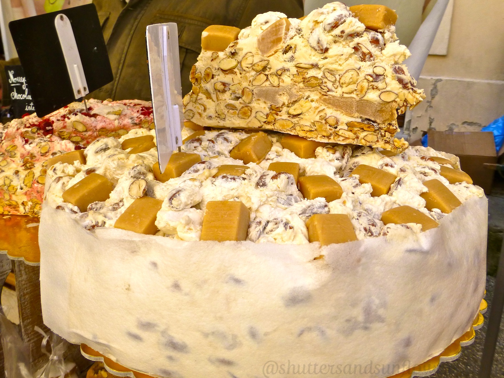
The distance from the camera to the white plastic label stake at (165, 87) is 35.7 cm.
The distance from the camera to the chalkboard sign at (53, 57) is 43.8 cm.
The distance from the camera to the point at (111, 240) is 33.7 cm.
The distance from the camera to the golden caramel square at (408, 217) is 34.8 cm.
